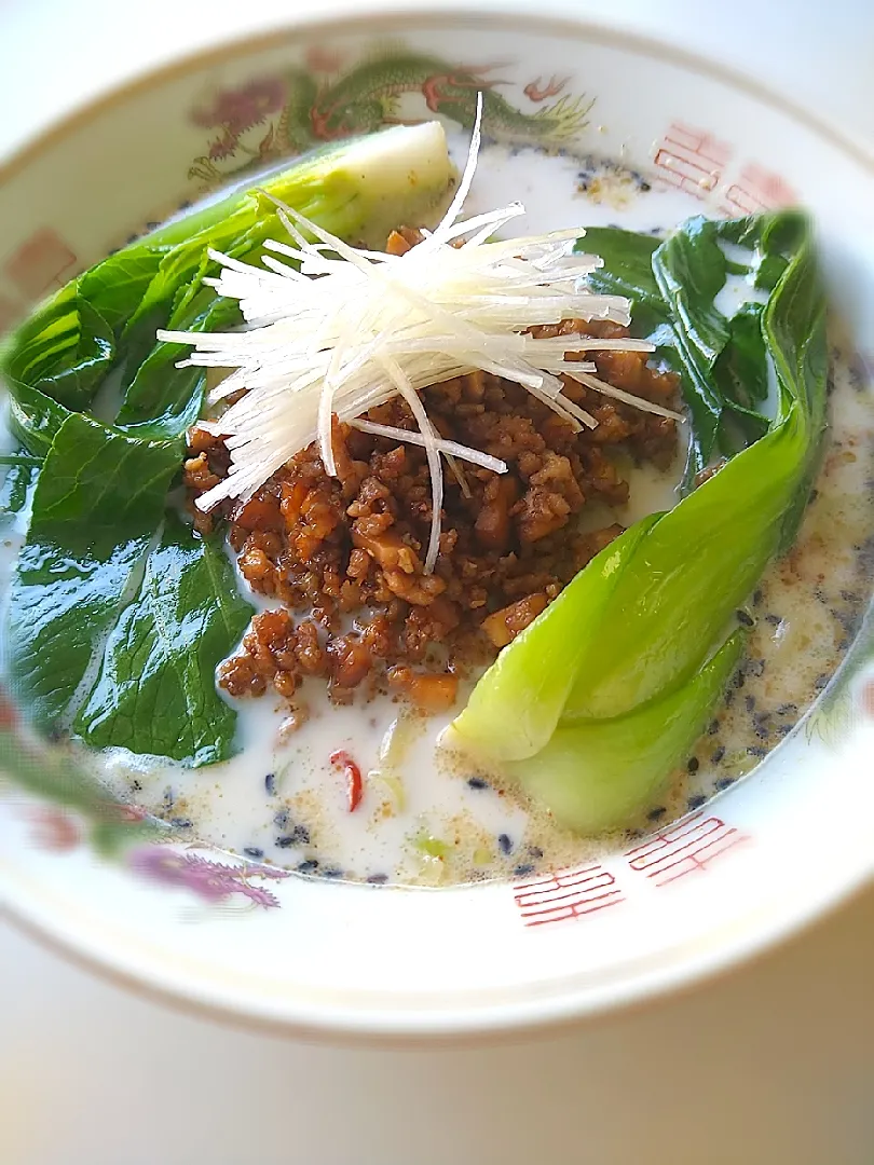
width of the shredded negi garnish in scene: 88 mm
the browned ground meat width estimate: 84 mm
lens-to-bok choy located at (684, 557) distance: 284 mm
